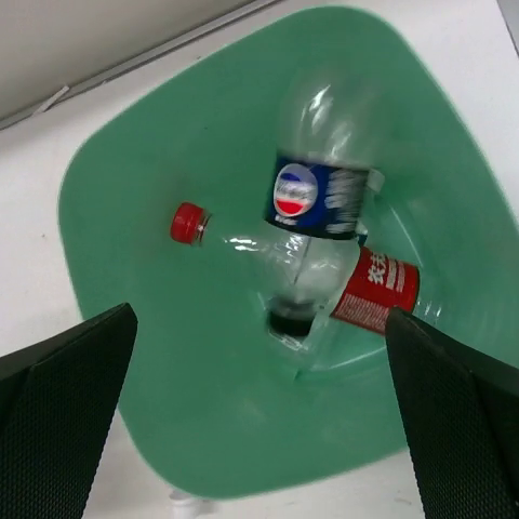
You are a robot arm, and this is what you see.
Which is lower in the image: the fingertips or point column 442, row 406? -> point column 442, row 406
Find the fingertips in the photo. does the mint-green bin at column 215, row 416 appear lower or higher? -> lower
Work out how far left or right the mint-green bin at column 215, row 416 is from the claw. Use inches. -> left by 1.2 inches
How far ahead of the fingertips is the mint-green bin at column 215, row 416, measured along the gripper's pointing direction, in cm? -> 1.0 centimetres
